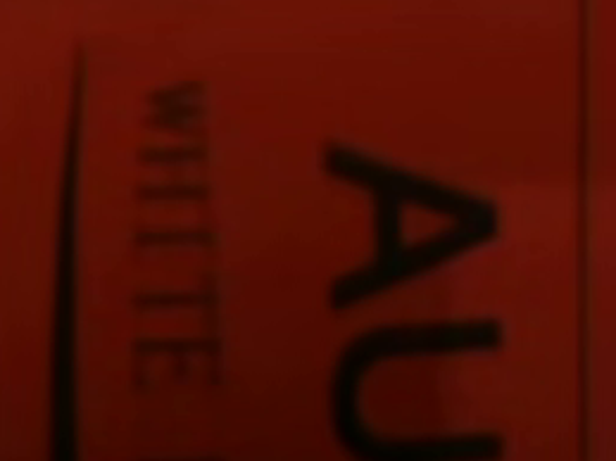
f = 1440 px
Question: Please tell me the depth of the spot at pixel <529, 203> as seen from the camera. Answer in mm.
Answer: 98 mm

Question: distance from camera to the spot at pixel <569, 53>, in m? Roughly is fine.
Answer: 0.10 m

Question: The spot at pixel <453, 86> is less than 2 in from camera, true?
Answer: no

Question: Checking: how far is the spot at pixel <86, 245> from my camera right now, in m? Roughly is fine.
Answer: 0.10 m

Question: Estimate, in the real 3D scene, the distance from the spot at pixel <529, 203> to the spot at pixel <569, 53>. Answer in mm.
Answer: 10 mm

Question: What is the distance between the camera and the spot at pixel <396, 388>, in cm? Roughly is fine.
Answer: 10 cm

